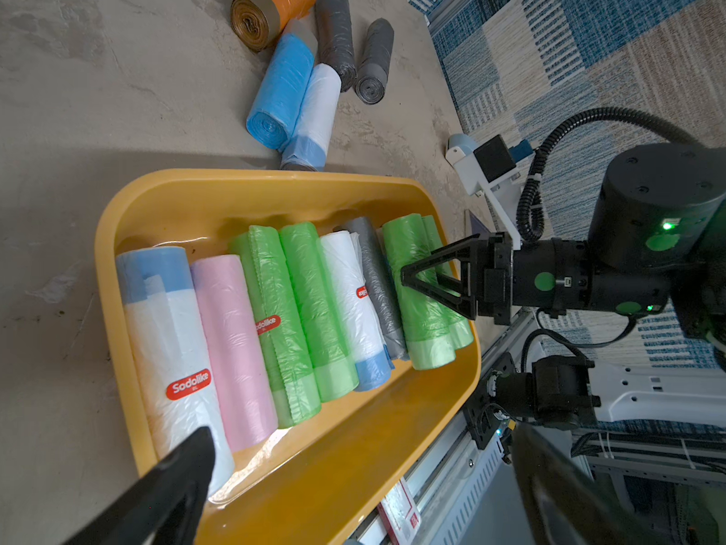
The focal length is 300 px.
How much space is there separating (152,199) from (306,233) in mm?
120

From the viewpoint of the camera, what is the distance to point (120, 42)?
0.820 feet

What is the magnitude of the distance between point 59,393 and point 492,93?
2.764 feet

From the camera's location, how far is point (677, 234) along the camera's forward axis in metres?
0.181

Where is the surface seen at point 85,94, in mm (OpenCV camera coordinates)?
(-209, -125, 226)

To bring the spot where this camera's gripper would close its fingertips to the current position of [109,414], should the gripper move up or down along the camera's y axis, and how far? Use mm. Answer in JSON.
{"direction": "down", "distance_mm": 38}

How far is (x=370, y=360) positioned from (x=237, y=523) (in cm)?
14.9

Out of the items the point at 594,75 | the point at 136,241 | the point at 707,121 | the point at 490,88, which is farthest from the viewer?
the point at 490,88

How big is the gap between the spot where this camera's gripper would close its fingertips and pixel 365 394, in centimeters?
25.5

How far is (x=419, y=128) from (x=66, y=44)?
0.472 meters

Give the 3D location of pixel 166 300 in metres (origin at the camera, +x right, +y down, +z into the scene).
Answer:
(-0.122, 0.016, 0.191)

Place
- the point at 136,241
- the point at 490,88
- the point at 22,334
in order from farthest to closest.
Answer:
the point at 490,88 → the point at 136,241 → the point at 22,334

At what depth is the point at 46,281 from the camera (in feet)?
0.633

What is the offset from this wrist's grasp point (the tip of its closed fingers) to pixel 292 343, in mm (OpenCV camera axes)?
(-57, 5, 151)

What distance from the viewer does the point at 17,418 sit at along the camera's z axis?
0.174 meters

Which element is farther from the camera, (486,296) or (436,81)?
(436,81)

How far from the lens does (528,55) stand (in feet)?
2.085

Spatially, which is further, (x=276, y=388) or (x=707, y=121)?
(x=707, y=121)

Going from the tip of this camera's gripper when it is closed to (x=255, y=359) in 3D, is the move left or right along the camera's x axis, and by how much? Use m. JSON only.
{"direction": "left", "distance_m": 0.081}

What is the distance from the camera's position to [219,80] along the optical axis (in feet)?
0.995

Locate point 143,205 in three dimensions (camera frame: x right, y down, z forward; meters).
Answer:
(-0.133, -0.038, 0.184)

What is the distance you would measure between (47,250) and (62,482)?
13.1 centimetres

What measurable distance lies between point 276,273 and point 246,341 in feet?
0.178

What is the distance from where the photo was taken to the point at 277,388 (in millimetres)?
235

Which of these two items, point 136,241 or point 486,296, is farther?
point 486,296

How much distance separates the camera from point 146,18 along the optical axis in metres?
0.268

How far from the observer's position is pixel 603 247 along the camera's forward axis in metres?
0.219
